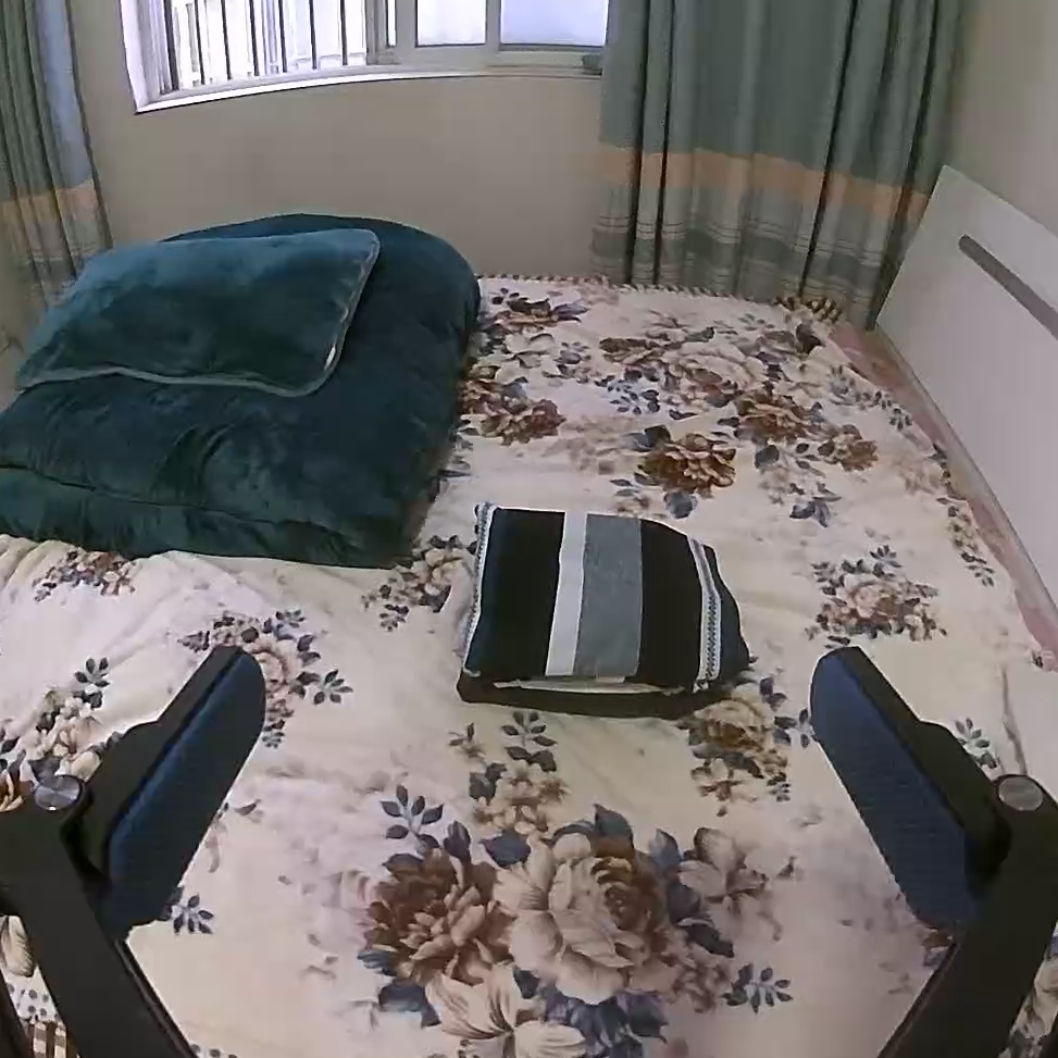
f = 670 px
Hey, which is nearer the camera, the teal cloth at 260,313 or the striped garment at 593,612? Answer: the striped garment
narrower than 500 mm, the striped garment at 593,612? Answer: yes
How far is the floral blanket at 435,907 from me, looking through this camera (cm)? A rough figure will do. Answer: roughly 53 cm
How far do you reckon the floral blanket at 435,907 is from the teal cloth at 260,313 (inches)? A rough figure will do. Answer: roughly 34 in
